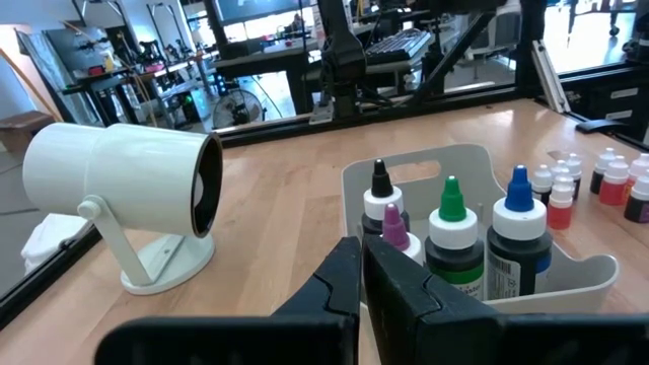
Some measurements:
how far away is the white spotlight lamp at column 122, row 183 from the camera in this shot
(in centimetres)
28.5 cm.
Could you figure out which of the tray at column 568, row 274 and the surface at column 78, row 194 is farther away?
The surface at column 78, row 194.
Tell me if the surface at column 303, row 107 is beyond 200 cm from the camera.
No.
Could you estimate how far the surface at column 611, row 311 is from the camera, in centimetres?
22.7 cm.
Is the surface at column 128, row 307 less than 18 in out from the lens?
Yes.
